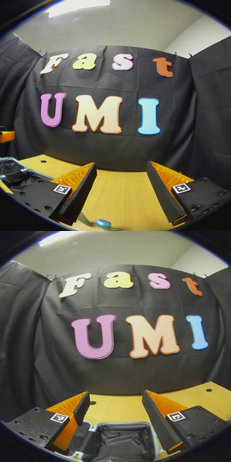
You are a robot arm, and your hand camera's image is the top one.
### So how far away from us is the point at <176, 79> in this picture? I need it in millimetres. Digits only.
836

### So how far away from us is the wooden table at <123, 195> in this picture? I need it in millimetres. Digits only.
395

### So how far away from us is the point at <183, 127> in this picture? I need it in millimetres. Digits only.
771

### So how far away from us is the point at <45, 123> in this picture? I need it in millimetres. Digits only.
742

### So how far away from us is the point at <182, 78> in this picture? I need it in millimetres. Digits only.
830

